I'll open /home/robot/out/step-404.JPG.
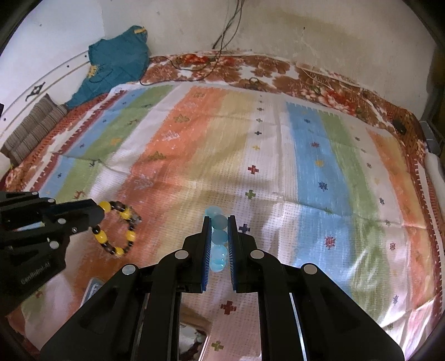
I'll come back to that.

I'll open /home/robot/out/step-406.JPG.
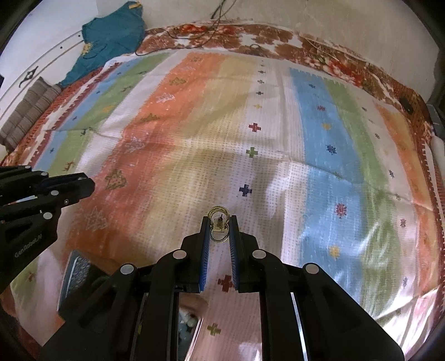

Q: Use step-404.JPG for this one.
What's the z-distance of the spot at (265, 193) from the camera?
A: 27.0 centimeters
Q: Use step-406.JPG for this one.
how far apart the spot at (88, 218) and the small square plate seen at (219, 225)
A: 19.7 centimeters
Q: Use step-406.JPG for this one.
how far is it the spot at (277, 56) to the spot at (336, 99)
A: 27.1 centimeters
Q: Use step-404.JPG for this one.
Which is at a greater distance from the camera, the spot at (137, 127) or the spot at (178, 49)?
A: the spot at (178, 49)
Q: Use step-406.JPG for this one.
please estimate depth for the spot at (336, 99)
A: 33.9 centimeters
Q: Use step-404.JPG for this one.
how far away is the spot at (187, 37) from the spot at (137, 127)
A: 67.4 centimeters
